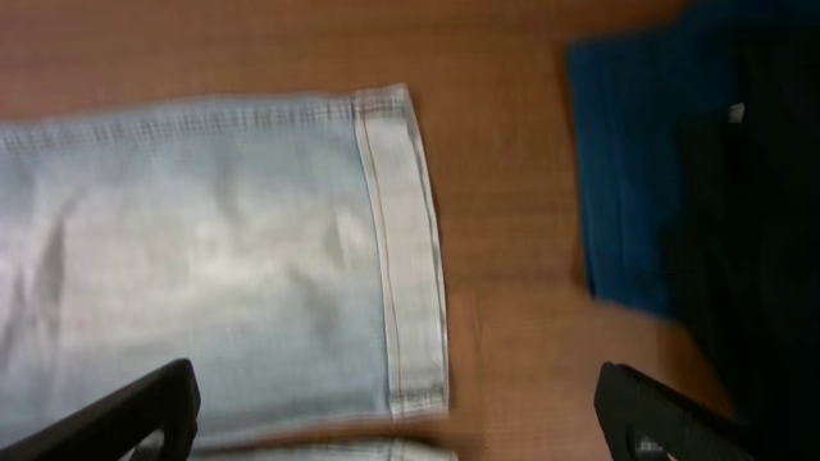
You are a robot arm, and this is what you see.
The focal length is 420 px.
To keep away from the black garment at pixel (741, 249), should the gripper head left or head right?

left

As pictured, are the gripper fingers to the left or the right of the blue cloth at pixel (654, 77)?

left

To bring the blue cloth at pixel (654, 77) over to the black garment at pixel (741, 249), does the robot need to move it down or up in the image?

down

